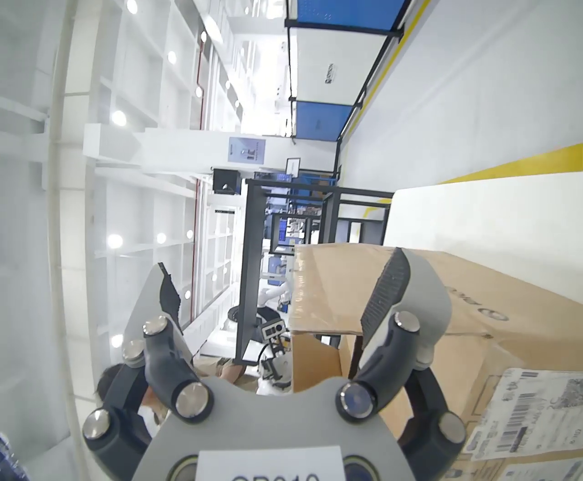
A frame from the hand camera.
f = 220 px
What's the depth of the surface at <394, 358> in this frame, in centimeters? 6.4 centimeters.
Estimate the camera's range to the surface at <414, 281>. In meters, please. Close to 0.078 meters.
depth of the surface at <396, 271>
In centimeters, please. Close to 8.6 centimeters.
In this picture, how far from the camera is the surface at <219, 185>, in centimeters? Looks like 372.5 centimeters.
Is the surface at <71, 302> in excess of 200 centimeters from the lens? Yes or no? yes
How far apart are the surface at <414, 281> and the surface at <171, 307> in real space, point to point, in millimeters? Roughly 97 millimeters in a straight line.
